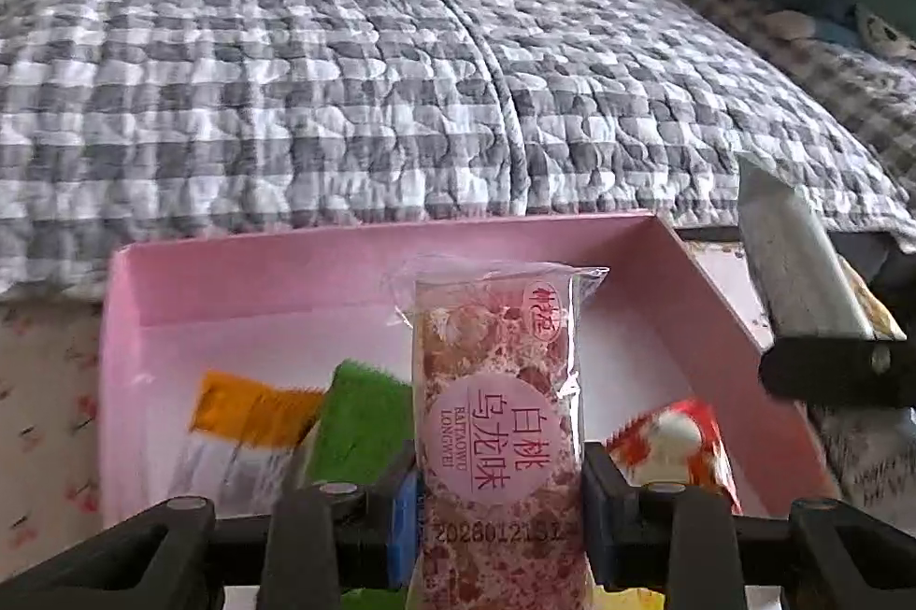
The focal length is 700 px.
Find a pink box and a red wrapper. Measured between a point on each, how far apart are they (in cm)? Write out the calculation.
Pink box: at (275, 308), depth: about 28.7 cm
Red wrapper: at (493, 342), depth: about 13.9 cm
Difference across the image: about 9.5 cm
Depth difference = 28.7 - 13.9 = 14.8 cm
Straight-line distance = sqrt(difference across the image^2 + depth difference^2) = sqrt(9.5^2 + 14.8^2) = 17.6 cm
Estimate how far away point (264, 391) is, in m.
0.246
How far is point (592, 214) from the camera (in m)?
0.320
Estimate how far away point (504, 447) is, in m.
0.130
